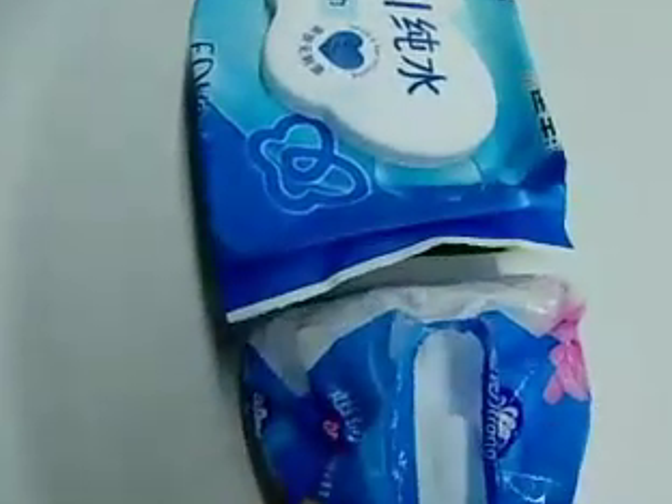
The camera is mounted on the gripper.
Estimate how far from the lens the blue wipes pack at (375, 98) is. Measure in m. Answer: 0.128
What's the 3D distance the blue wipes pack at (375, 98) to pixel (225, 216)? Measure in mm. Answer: 55
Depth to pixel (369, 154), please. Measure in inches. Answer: 4.9
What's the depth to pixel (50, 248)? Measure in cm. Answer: 15.5
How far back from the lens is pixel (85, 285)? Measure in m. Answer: 0.150
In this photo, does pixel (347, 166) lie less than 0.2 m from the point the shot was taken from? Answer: yes
